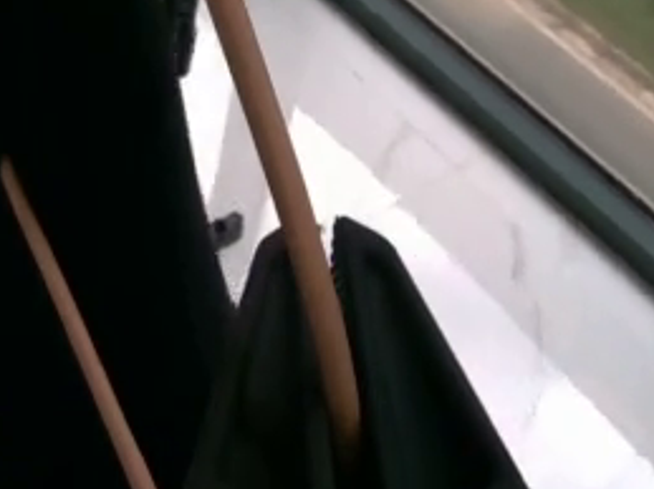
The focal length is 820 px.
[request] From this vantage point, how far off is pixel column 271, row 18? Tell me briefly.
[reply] 1.68 m or so.
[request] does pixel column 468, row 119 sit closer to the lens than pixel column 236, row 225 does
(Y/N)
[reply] N
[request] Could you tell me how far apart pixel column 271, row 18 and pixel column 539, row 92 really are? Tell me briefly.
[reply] Close to 0.55 m.
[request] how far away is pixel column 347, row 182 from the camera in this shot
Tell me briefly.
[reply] 1.47 m, roughly.
